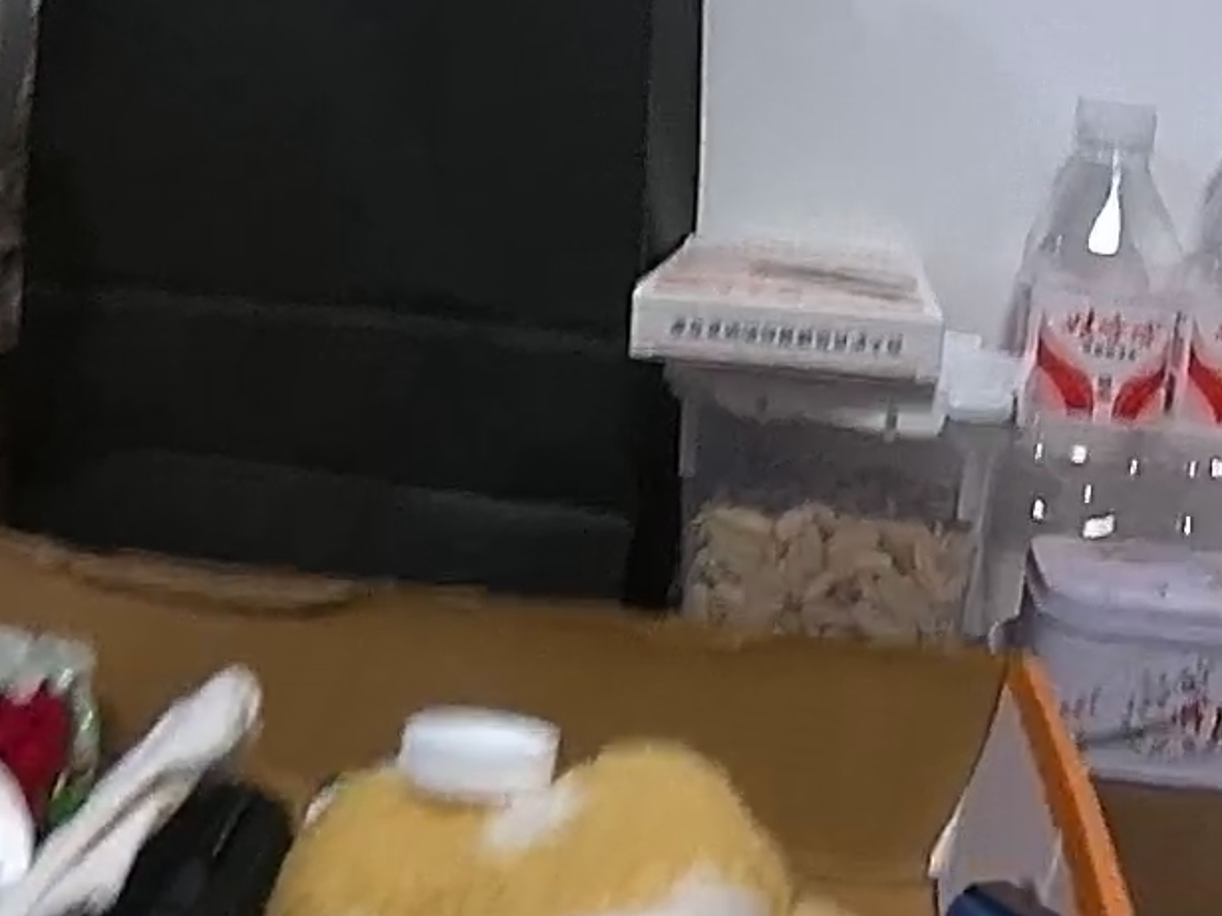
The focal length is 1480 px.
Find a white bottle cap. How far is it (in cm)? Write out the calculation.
Pixel: (471, 756)
Edges: (398, 750), (556, 762)
Size in pixels = √((556 − 398)² + (762 − 750)²) = 158 px
Actual size ≈ 3.1 cm
Depth = focal length × actual size ÷ size in pixels = 1480 × 3.1 ÷ 158 = 29.0 cm
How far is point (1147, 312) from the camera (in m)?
0.514
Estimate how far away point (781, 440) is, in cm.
48.8
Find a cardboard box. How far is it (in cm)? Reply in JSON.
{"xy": [903, 773], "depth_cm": 39.0}
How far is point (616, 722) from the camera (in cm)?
40.5
